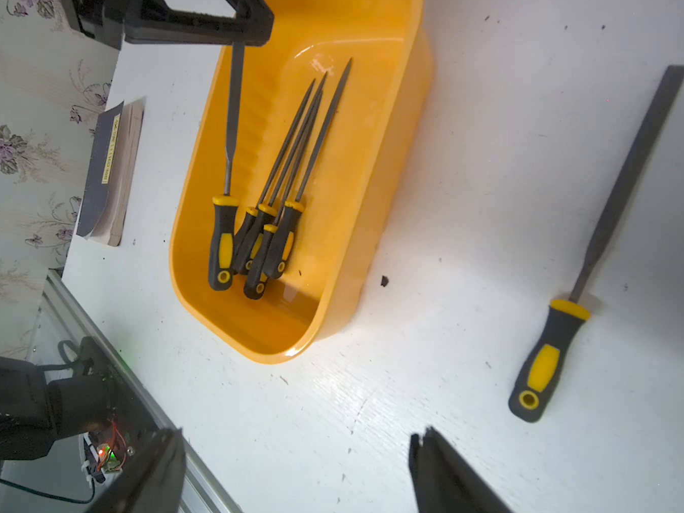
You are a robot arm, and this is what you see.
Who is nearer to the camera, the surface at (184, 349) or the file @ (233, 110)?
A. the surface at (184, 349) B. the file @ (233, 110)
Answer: B
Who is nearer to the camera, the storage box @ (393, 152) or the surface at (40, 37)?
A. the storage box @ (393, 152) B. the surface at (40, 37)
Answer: A
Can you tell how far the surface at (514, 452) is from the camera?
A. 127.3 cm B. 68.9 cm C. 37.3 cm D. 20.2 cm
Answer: D
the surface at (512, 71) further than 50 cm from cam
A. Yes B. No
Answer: B
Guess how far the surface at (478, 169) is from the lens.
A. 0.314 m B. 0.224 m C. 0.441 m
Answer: B
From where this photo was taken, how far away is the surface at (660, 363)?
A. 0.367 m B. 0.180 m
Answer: B
